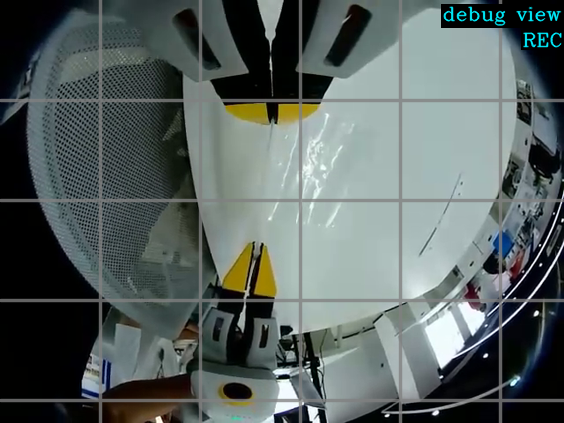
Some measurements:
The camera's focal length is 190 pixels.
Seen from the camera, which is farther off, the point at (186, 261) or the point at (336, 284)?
point at (336, 284)
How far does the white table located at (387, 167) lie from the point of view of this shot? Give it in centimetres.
25.8
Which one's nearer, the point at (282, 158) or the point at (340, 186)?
point at (282, 158)
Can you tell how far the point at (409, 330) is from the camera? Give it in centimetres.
277.0
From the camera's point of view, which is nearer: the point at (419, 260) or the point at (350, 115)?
point at (350, 115)
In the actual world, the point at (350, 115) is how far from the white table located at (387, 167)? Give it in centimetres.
11.1
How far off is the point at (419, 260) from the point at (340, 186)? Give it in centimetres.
47.3
